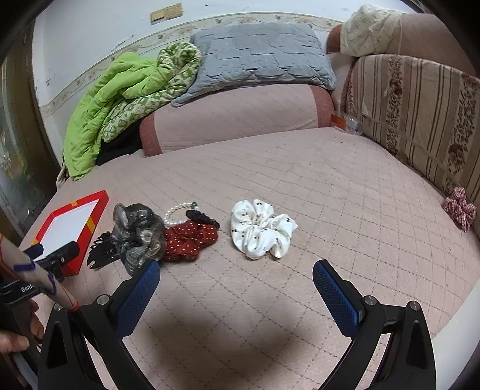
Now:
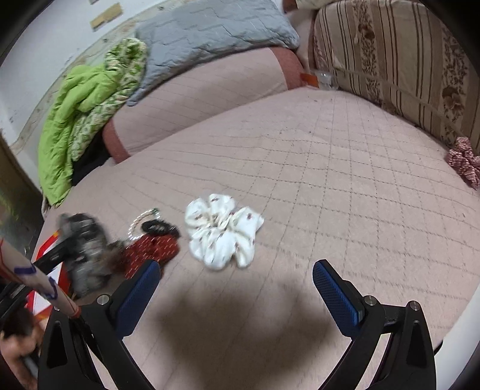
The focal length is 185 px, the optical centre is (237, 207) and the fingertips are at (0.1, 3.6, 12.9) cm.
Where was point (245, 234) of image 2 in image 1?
[284, 232]
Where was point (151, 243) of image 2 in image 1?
[196, 228]
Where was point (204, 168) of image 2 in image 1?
[242, 179]
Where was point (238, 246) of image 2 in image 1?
[278, 240]
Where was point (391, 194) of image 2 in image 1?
[392, 225]
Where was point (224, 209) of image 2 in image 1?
[266, 212]
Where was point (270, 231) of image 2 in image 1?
[298, 236]
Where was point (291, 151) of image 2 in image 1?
[317, 180]
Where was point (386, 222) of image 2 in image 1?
[386, 243]
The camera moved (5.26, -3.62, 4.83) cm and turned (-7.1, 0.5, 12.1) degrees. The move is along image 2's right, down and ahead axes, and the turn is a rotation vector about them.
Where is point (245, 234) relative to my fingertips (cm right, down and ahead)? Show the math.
In image 1: (284, 232)
Lens distortion: small
Without the rotation = (284, 232) rotated by (7.1, -0.5, -12.1) degrees = (284, 199)
Disparity in x = 284 - 245 = 39 px
Pixels from centre = 284 - 237 = 47 px
Depth = (focal length * move right - pixels from centre * move ahead) / disparity = (185 * 5.26 - 47 * 4.83) / 39 = (973.1 - 227.01) / 39 = 746.09 / 39 = 19.1 cm
Right of the camera = (x - centre x) * depth / focal length = (245 - 237) * 19.1 / 185 = 0.8 cm
Down from the camera = (y - centre y) * depth / focal length = (234 - 207) * 19.1 / 185 = 2.8 cm
From the fingertips = (right, down, depth) - fingertips = (0.8, 2.8, 19.1) - (0.1, 3.6, 12.9) = (0.7, -0.8, 6.2) cm
Between the fingers? no
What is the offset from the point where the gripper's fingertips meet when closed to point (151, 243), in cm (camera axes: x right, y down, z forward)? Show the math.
In image 1: (196, 228)
Lens distortion: too large to triangulate
Depth by eye ≈ 21.4 cm
Right of the camera ≈ -10.8 cm
Down from the camera ≈ 4.6 cm
From the fingertips = (right, down, depth) - fingertips = (-10.8, 4.6, 21.4) - (0.1, 3.6, 12.9) = (-10.9, 1.0, 8.5) cm
Between the fingers? no
